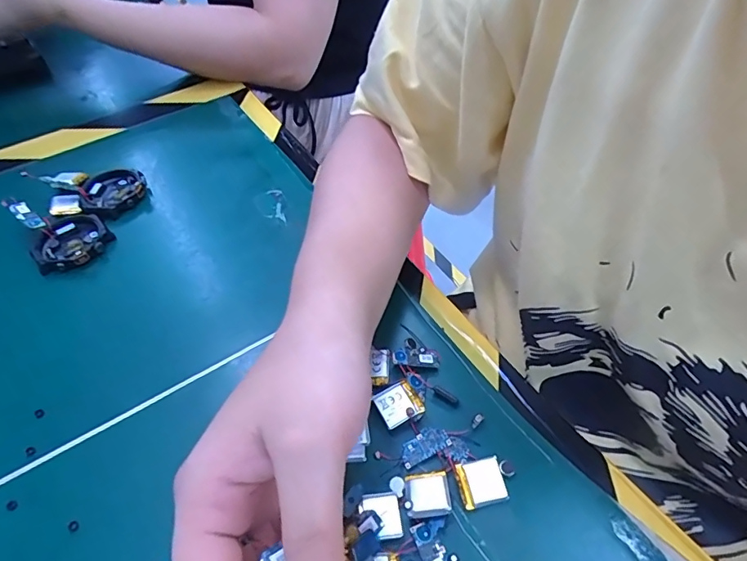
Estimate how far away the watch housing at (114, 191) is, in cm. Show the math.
Endpoints: (79, 193), (147, 193)
Actual span ≈ 5.8 cm
Apparent span = 147 - 79 = 68 px
Focal length ≈ 460 px
Depth = focal length * actual span / apparent span = 460 * 5.8 / 68 = 39.2 cm
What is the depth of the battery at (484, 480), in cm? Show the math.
Endpoints: (474, 460), (487, 505)
Actual span ≈ 2.4 cm
Apparent span = sqrt((487 - 474)^2 + (505 - 460)^2) = 47 px
Depth = focal length * actual span / apparent span = 460 * 2.4 / 47 = 23.5 cm
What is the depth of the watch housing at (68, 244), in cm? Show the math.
Endpoints: (34, 261), (104, 223)
Actual span ≈ 6.1 cm
Apparent span = sqrt((104 - 34)^2 + (261 - 223)^2) = 80 px
Depth = focal length * actual span / apparent span = 460 * 6.1 / 80 = 35.1 cm
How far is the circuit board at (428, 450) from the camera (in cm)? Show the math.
Endpoints: (401, 459), (447, 432)
Actual span ≈ 2.9 cm
Apparent span = sqrt((447 - 401)^2 + (459 - 432)^2) = 53 px
Depth = focal length * actual span / apparent span = 460 * 2.9 / 53 = 25.2 cm
